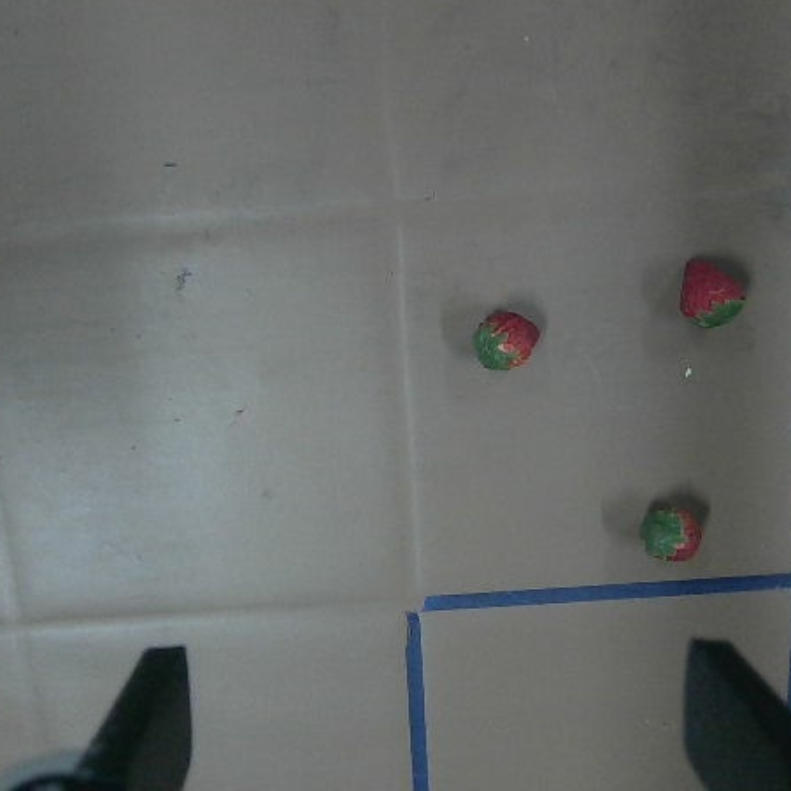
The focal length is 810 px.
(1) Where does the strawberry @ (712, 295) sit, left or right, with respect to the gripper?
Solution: I'd say right.
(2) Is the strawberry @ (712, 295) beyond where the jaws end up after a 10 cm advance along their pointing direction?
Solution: Yes.
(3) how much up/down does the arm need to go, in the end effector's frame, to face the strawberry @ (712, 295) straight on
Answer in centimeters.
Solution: It's 7.0 cm up.
